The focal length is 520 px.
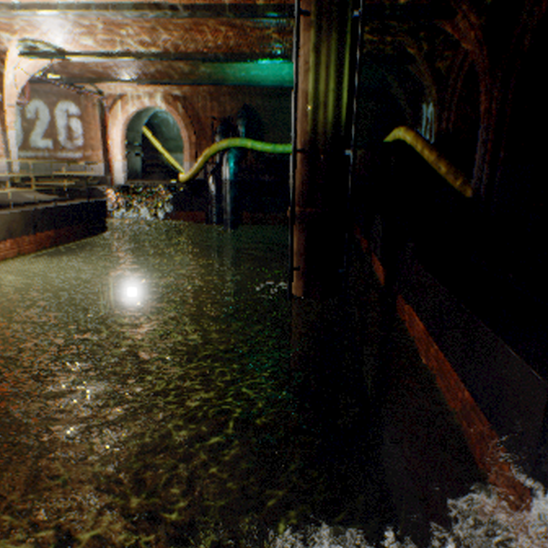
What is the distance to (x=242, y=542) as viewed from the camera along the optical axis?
8832mm

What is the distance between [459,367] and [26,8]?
39.7ft

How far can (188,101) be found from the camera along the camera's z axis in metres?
27.1

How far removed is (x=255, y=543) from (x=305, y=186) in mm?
6691

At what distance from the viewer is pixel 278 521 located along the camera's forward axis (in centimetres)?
927

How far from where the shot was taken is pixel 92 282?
777 inches

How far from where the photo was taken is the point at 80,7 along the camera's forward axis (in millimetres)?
12380

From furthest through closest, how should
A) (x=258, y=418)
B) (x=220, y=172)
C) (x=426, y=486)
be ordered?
1. (x=220, y=172)
2. (x=258, y=418)
3. (x=426, y=486)

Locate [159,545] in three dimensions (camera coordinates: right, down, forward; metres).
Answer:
(-2.09, 4.94, 8.75)

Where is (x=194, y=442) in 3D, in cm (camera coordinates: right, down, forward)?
(-202, 438, 1282)

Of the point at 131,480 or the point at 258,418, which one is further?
the point at 258,418

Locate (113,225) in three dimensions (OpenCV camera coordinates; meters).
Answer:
(-7.74, -2.04, 26.19)

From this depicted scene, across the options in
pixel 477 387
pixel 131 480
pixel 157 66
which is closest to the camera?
pixel 477 387

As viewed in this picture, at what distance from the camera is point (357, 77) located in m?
9.68

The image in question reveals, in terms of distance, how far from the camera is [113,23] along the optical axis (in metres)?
15.4

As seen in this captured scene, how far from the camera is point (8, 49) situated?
17.0m

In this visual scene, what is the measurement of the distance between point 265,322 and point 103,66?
11.6 meters

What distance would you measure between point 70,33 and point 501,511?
16.8 metres

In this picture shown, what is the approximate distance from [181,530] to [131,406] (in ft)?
19.4

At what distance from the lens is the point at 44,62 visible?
19.1 metres

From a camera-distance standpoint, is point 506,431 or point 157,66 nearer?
point 506,431

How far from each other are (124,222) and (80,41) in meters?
10.6

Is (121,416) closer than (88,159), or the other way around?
(121,416)
